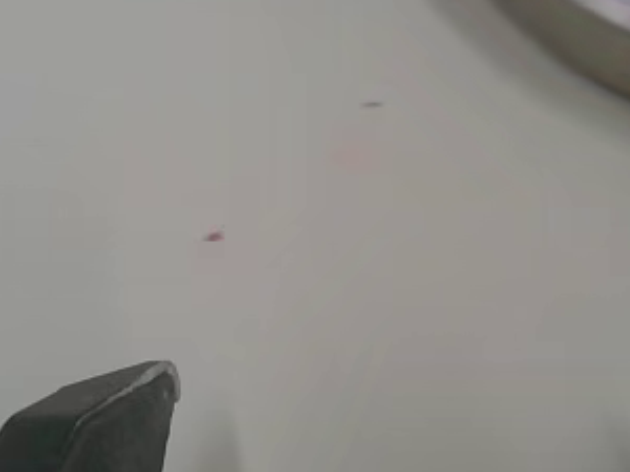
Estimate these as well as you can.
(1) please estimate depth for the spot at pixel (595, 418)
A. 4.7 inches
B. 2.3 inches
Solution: A. 4.7 inches
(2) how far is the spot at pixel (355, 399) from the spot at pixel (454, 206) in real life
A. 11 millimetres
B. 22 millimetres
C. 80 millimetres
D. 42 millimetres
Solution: D. 42 millimetres
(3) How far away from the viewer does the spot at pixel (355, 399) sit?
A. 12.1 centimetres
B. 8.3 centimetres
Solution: A. 12.1 centimetres
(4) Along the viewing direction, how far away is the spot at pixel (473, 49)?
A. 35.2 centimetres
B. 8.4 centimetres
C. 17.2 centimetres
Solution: C. 17.2 centimetres
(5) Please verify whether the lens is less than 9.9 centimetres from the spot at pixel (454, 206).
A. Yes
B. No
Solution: B. No
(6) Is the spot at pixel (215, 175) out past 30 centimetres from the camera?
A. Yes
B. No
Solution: B. No
